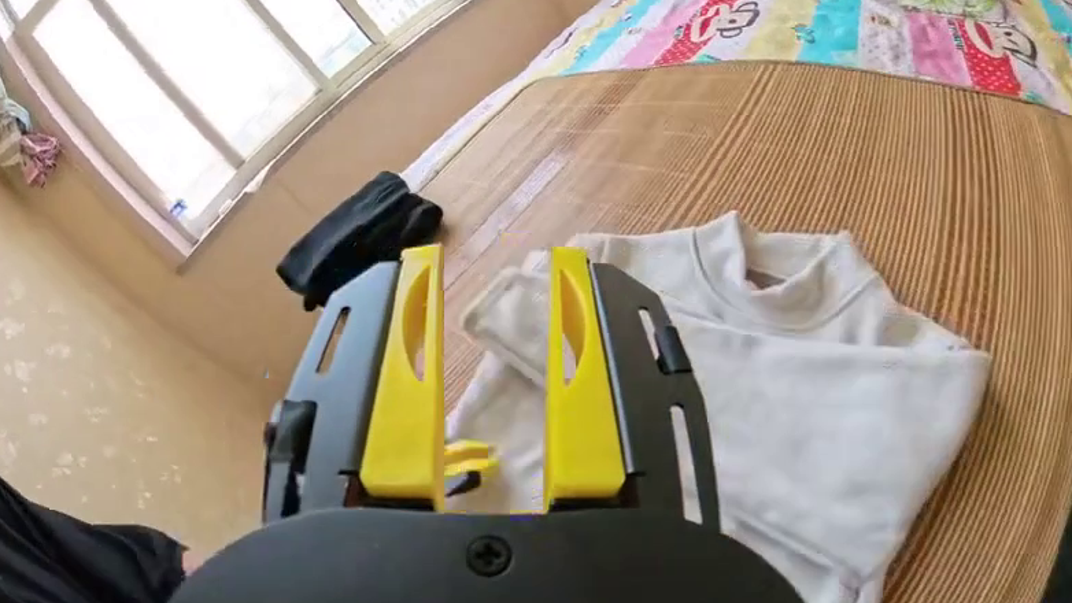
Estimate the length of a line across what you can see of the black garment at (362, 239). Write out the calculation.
Physical span ≈ 32.2 cm
Endpoints: (297, 292), (418, 196)
Span in the image = √((418 − 297)² + (292 − 196)²) = 154 px
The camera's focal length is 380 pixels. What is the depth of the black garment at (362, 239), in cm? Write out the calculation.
Depth = focal length × physical span ÷ span in the image = 380 × 32.2 ÷ 154 = 79.5 cm
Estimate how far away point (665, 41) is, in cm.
77.3
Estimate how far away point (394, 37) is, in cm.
157.5
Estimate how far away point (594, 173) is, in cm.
60.1
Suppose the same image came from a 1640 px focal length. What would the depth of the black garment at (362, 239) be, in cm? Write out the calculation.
Depth = focal length × physical span ÷ span in the image = 1640 × 32.2 ÷ 154 = 342.9 cm
